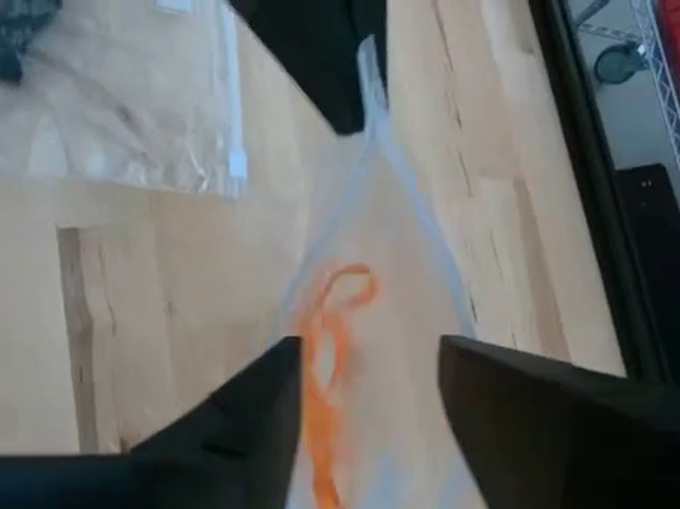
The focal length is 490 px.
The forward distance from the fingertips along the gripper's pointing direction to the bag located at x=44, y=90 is 6 in.
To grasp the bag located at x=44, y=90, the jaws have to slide left.
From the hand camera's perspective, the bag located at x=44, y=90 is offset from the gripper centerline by 2 in up.
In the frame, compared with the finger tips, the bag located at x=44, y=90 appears higher.
